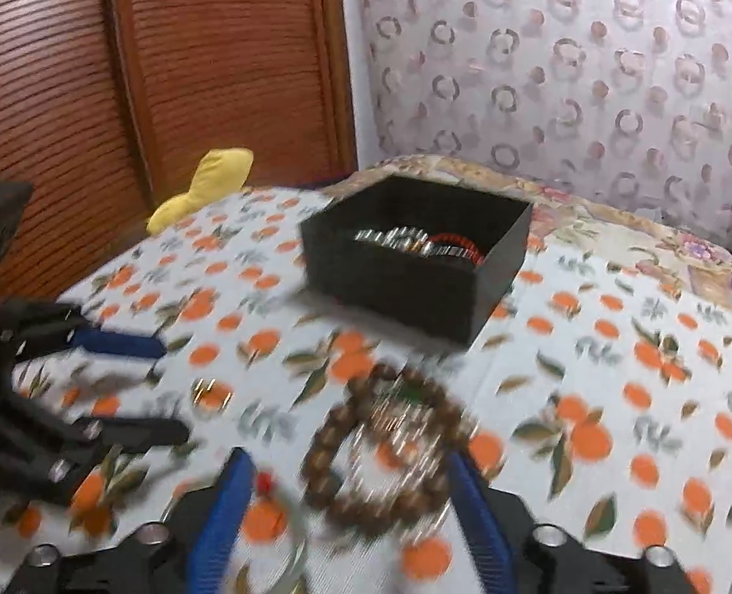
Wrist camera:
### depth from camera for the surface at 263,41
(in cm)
roughly 98 centimeters

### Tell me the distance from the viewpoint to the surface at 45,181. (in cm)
roughly 62 centimeters

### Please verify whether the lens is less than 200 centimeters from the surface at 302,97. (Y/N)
Y

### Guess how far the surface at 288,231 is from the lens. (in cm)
roughly 40 centimeters

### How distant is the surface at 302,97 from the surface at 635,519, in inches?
roughly 53 inches

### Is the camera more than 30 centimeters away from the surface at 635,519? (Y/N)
N

